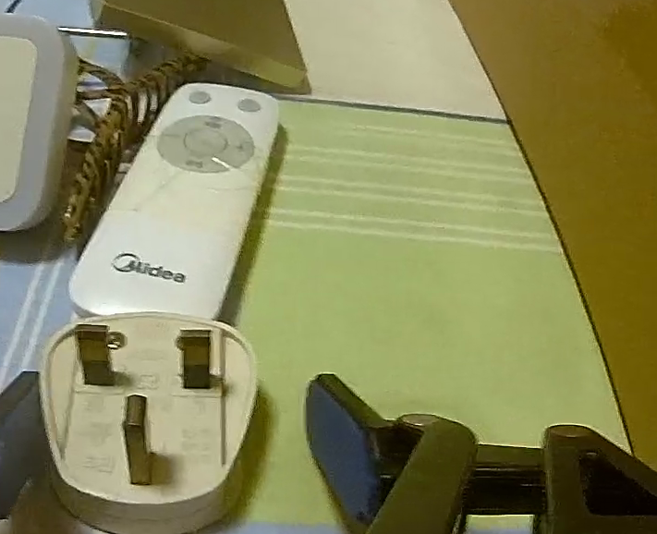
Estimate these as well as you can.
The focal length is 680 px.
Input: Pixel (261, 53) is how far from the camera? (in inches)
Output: 10.4
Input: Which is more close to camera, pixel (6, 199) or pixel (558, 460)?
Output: pixel (558, 460)
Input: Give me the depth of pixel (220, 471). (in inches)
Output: 5.4
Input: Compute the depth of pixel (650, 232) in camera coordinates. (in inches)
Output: 6.8
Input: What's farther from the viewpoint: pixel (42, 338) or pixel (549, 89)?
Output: pixel (549, 89)
